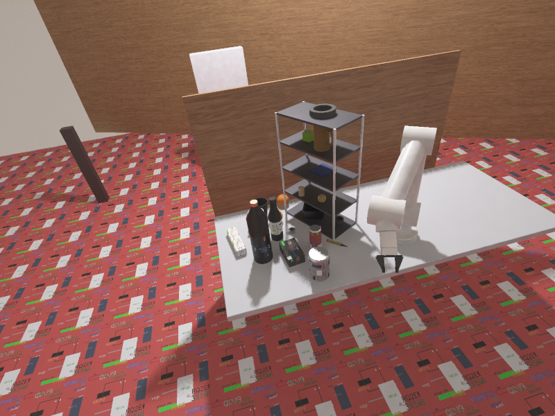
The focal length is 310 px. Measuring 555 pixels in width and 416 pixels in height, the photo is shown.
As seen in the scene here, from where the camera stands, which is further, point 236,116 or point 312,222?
point 236,116

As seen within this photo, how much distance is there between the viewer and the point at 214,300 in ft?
7.39

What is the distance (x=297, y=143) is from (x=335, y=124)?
258 mm

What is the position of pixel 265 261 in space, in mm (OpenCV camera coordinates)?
(-54, 240, 1366)

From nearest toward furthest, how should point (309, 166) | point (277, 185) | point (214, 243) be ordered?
point (309, 166) < point (277, 185) < point (214, 243)

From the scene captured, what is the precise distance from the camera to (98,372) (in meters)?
1.90

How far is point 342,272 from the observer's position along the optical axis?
128.9 centimetres

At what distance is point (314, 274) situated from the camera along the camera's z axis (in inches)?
48.67

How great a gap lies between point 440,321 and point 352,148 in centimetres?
137.5

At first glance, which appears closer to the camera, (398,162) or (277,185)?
(398,162)

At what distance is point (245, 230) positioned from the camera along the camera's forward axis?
1.58 meters

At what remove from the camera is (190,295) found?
7.588ft

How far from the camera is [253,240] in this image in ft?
4.27

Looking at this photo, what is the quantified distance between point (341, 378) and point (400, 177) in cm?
123.5

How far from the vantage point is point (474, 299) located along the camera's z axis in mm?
2048

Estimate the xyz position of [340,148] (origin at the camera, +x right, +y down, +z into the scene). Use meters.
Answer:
(0.267, -0.255, 1.303)

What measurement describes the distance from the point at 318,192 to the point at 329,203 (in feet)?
0.36

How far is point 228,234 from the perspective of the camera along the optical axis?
4.965 feet

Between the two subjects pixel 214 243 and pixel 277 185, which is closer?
pixel 277 185

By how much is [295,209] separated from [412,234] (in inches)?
23.42

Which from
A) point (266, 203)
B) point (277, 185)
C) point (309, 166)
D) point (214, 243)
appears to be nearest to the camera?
point (309, 166)

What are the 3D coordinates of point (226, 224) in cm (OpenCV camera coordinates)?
(-27.2, 9.1, 163.0)

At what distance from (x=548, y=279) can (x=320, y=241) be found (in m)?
1.88
